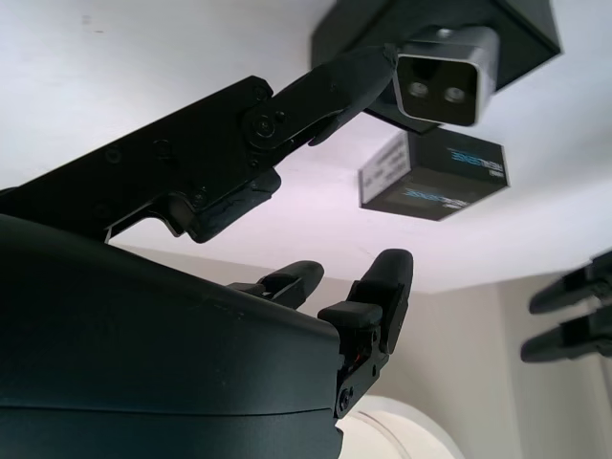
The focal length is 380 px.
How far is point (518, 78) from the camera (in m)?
0.190
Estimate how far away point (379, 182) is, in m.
0.326
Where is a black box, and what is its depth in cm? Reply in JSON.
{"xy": [430, 176], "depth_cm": 29.3}
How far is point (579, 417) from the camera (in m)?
1.380
